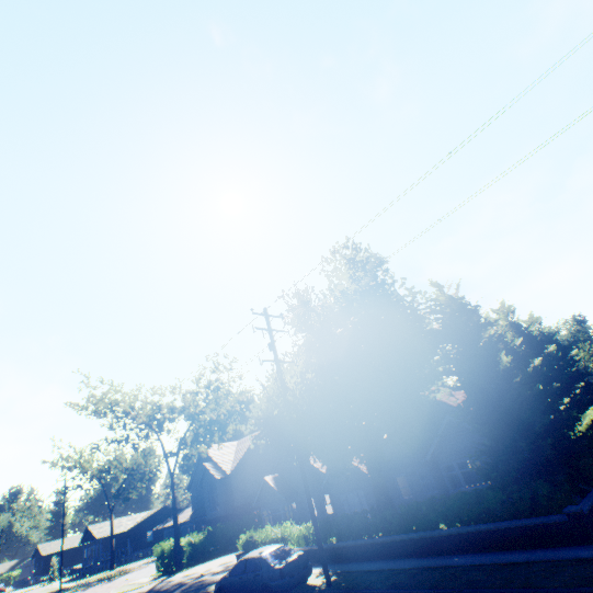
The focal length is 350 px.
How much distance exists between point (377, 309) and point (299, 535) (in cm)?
1302

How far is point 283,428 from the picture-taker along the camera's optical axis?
18953 mm

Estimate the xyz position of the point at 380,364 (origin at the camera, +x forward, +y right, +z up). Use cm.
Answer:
(1627, 397, -329)

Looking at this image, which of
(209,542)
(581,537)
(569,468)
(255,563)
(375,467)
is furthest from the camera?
(209,542)

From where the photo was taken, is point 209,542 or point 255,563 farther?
point 209,542

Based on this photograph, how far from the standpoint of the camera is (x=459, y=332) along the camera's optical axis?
51.9ft

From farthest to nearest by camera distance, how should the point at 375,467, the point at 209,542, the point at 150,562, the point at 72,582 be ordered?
the point at 72,582 → the point at 150,562 → the point at 209,542 → the point at 375,467

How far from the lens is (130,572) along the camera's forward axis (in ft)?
125

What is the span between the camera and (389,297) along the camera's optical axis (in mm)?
17105

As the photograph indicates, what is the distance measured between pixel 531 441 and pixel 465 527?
431 cm

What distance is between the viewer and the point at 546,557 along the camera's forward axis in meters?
9.75

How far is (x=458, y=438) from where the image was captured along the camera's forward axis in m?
21.4

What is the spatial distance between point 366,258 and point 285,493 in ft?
82.4

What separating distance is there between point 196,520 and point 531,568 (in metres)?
45.0

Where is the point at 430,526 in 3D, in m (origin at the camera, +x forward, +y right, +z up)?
(13.64, 5.34, -9.26)

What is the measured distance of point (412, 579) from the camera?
11.0 m

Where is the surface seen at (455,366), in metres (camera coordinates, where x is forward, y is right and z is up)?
(15.53, 7.14, -3.25)

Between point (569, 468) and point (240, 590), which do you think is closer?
point (569, 468)

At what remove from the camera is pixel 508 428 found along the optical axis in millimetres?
13590

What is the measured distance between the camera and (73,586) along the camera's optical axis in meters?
39.3

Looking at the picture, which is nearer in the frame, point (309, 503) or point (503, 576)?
point (503, 576)

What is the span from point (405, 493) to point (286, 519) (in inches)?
485

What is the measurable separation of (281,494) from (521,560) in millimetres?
24792
